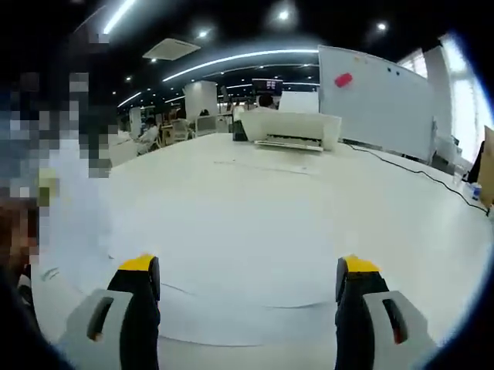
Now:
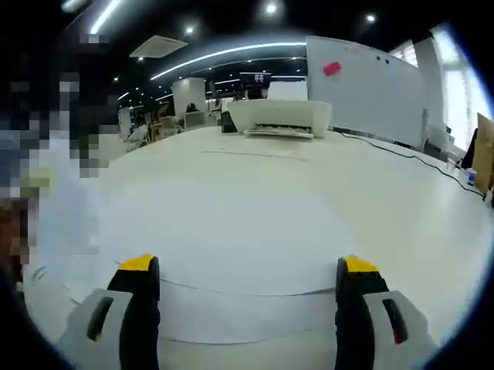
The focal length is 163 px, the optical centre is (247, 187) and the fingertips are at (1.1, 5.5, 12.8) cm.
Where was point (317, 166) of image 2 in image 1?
[325, 183]
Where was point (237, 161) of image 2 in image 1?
[247, 175]
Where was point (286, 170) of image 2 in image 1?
[294, 187]
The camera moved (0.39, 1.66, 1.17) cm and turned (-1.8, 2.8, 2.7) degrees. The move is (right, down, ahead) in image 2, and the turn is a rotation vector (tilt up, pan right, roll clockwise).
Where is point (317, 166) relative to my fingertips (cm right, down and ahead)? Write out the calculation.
Match in image 1: (325, 183)
Lens distortion: small
Corrected for the turn = (325, 183) rotated by (1.8, -2.8, -2.7) degrees = (315, 175)
Disparity in y = 175 - 166 = 9 px, too small to triangulate
Depth by eye ≈ 31.0 cm
Right of the camera ≈ 14.3 cm
Down from the camera ≈ -4.3 cm
From the fingertips = (right, down, depth) - fingertips = (14.3, -4.3, 31.0) - (1.1, 5.5, 12.8) = (13.2, -9.8, 18.2) cm
Between the fingers? no
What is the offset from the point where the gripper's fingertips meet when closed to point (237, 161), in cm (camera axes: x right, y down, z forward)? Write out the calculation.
Match in image 1: (247, 175)
Lens distortion: small
Corrected for the turn = (247, 175) rotated by (1.8, -2.8, -2.7) degrees = (238, 170)
Disparity in y = 170 - 161 = 9 px, too small to triangulate
Depth by eye ≈ 35.1 cm
Right of the camera = (x - centre x) × depth / focal length = (237 - 247) × 35.1 / 163 = -2.2 cm
Down from the camera = (y - centre y) × depth / focal length = (161 - 187) × 35.1 / 163 = -5.6 cm
From the fingertips = (right, down, depth) - fingertips = (-2.2, -5.6, 35.1) - (1.1, 5.5, 12.8) = (-3.3, -11.1, 22.3) cm
Between the fingers? no
